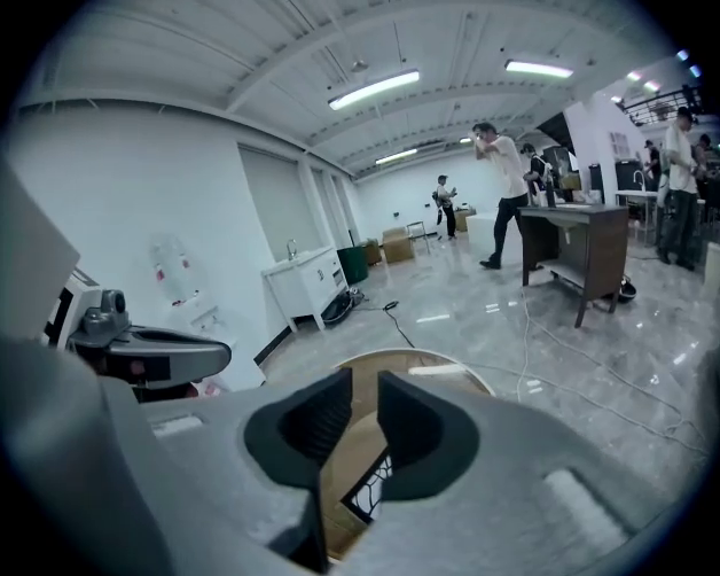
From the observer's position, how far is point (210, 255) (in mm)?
1234

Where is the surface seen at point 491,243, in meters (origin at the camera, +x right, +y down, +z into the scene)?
(2.092, -0.697, 2.329)

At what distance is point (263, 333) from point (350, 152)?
4585 millimetres

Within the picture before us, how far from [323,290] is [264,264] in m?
0.755

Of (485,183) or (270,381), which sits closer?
(270,381)

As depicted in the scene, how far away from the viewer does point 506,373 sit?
736 millimetres

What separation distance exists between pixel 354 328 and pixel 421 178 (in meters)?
5.179

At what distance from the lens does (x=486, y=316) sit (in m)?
1.225

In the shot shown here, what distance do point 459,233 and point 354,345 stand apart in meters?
4.889

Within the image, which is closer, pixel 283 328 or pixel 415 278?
pixel 283 328

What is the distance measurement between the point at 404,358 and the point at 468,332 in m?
0.852

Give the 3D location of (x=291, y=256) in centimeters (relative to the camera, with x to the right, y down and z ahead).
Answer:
(-88.6, -40.8, 215.1)

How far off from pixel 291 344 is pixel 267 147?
2822 millimetres

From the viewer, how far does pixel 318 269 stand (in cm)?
198.9

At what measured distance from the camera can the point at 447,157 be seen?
4159 millimetres

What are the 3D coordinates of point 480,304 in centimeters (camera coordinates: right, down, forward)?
(110.3, 15.6, 139.5)

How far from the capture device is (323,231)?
10.929 feet

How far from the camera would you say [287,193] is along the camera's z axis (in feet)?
8.306

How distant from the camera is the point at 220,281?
4.299ft

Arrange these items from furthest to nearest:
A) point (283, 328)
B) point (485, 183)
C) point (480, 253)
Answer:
point (485, 183) → point (480, 253) → point (283, 328)

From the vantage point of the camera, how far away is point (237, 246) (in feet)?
4.973

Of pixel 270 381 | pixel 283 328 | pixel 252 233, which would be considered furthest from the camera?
pixel 283 328

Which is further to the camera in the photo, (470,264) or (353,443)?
(470,264)
